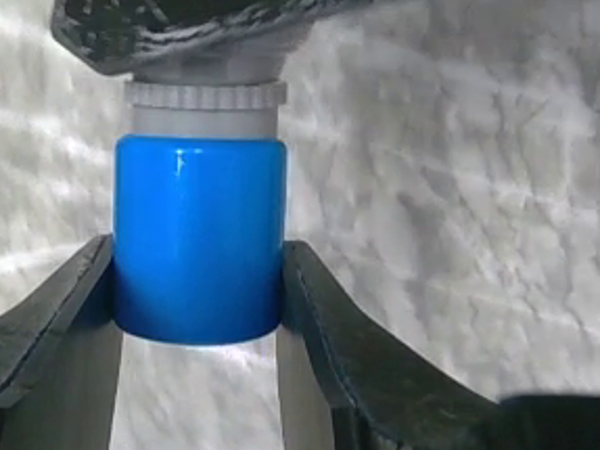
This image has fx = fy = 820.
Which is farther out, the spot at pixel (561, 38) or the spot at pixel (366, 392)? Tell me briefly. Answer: The spot at pixel (561, 38).
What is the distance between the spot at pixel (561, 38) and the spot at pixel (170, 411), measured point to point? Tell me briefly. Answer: The distance is about 170 mm.
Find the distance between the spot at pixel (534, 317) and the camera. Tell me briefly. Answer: Roughly 262 mm from the viewpoint.
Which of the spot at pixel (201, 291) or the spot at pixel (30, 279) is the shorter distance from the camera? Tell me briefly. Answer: The spot at pixel (201, 291) is nearer.
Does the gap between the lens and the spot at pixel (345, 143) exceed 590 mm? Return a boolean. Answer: False
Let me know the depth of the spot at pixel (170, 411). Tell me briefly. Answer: Depth: 278 mm.
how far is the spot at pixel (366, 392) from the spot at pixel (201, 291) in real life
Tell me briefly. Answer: ~46 mm
